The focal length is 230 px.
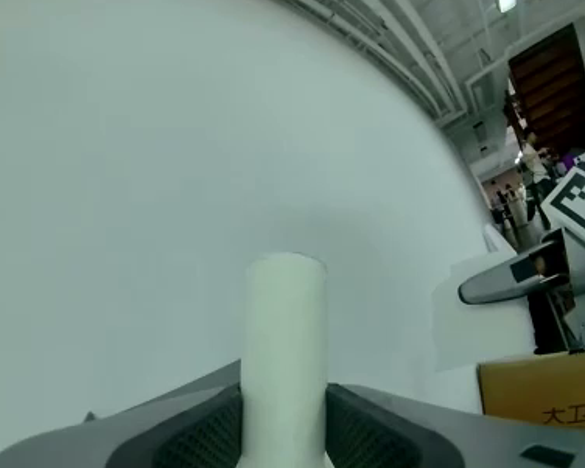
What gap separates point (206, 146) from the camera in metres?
0.302

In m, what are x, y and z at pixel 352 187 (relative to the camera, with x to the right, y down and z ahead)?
(0.127, -0.101, 0.498)

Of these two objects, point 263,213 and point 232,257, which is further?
point 263,213

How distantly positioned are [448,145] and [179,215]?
11.970 ft

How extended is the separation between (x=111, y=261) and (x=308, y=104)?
54.6 centimetres

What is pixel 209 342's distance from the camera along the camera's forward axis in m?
0.201

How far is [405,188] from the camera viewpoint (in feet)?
2.402

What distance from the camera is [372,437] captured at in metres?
0.056

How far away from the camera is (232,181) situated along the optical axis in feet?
0.994

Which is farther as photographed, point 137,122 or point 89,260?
point 137,122

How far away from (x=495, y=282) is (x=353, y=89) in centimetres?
95.1

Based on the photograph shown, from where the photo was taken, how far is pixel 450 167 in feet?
6.107

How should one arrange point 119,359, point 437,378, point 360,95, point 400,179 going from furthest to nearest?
1. point 360,95
2. point 400,179
3. point 437,378
4. point 119,359

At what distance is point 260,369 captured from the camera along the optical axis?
84 millimetres

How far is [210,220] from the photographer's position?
259 millimetres

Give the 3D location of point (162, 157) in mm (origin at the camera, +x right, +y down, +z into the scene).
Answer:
(-151, -94, 255)

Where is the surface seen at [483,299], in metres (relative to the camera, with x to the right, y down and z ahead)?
(0.190, 0.058, 0.192)

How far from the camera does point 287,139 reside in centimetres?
42.6

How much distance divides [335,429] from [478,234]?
6.921 feet

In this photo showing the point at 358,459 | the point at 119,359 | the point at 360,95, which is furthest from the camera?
the point at 360,95

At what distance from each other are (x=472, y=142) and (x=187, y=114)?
536.4 centimetres

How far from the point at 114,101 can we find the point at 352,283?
43.1cm

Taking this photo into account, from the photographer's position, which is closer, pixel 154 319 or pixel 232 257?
pixel 154 319
